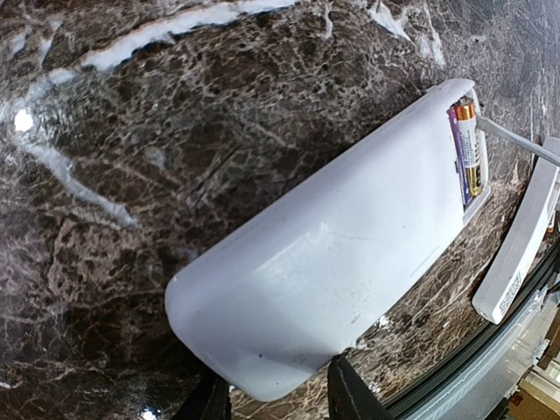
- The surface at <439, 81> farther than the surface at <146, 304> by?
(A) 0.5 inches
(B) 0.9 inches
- B
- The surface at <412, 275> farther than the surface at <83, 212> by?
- 1.2 inches.
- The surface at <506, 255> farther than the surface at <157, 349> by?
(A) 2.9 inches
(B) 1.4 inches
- A
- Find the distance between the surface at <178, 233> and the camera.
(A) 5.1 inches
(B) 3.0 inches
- B
